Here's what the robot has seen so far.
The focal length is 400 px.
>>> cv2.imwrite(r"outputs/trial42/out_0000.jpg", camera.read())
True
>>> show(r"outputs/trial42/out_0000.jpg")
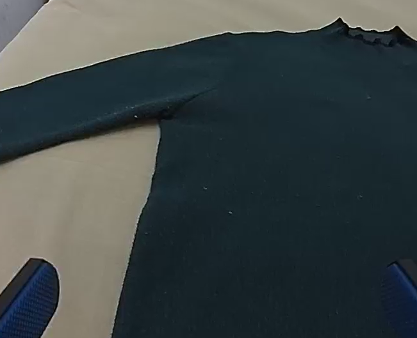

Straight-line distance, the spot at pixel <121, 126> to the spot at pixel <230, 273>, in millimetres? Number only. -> 185
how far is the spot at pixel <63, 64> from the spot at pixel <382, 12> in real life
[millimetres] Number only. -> 491
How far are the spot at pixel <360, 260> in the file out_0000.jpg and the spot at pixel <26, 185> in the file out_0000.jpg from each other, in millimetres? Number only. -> 280
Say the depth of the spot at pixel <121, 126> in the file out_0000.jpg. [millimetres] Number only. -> 367
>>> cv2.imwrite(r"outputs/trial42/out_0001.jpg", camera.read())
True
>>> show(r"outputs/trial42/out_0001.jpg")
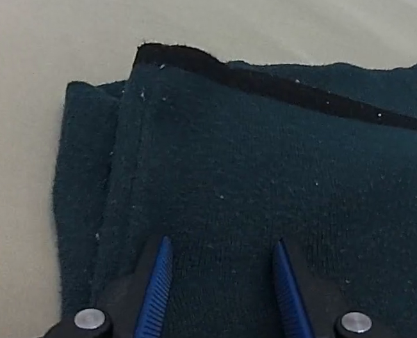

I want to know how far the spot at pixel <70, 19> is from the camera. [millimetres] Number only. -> 209
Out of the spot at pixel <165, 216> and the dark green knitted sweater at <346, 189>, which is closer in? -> spot at pixel <165, 216>
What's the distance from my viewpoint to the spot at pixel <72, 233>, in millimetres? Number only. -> 118
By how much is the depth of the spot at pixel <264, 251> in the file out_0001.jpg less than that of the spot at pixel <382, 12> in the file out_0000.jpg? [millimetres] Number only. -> 428
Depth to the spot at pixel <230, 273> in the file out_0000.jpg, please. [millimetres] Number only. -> 254
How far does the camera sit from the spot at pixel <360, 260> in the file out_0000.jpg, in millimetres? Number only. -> 256
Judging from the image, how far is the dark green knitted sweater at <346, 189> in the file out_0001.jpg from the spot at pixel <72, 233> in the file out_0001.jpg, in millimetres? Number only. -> 102
